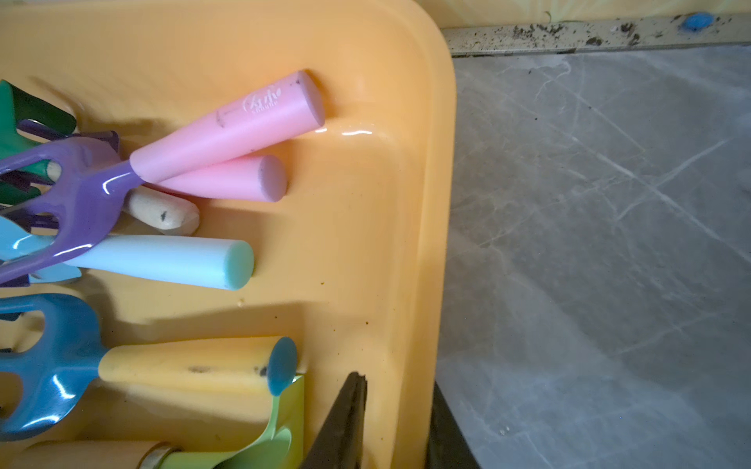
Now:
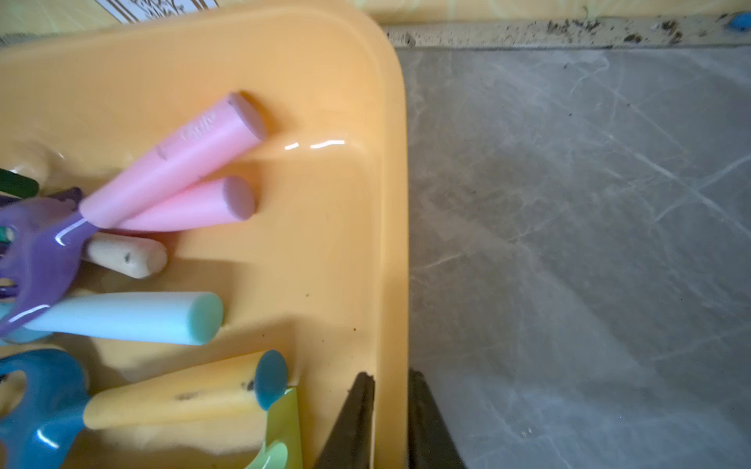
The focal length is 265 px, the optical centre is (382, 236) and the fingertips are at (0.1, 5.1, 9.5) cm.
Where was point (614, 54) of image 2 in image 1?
[575, 58]
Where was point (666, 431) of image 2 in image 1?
[633, 420]
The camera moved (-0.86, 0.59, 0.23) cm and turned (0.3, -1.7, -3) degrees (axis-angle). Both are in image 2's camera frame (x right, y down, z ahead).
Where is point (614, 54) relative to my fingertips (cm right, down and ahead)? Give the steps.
Same point in image 1: (575, 58)
Lens distortion: small
Without the rotation = (575, 58) rotated by (-0.3, 1.7, 3) degrees = (596, 67)
Disparity in x = 596 - 614 = -18 px
Pixels from centre = 596 - 382 = 214 px
Depth = (focal length * move right - pixels from centre * move ahead) / disparity = (265 * (-0.86) - 214 * 0.23) / (-18) = (-227.9 - 49.22) / (-18) = -277.12 / (-18) = 15.4 cm
Right of the camera ≈ 13.5 cm
Down from the camera ≈ -10.0 cm
Offset = (right, down, depth) - fingertips = (13.5, -10.0, 15.4) - (0.1, 5.1, 9.5) = (13.4, -15.1, 5.9) cm
Between the fingers? no
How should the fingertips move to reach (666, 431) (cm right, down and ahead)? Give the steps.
Same point in image 1: (633, 420)
Lens distortion: small
Without the rotation = (633, 420) rotated by (-0.3, 1.7, 3) degrees = (639, 441)
Disparity in x = 639 - 666 = -27 px
Pixels from centre = 639 - 382 = 257 px
Depth = (focal length * move right - pixels from centre * move ahead) / disparity = (265 * (-0.86) - 257 * 0.23) / (-27) = (-227.9 - 59.11) / (-27) = -287.01 / (-27) = 10.6 cm
Right of the camera ≈ 11.4 cm
Down from the camera ≈ 7.4 cm
Offset = (right, down, depth) - fingertips = (11.4, 7.4, 10.6) - (0.1, 5.1, 9.5) = (11.3, 2.3, 1.1) cm
Between the fingers? no
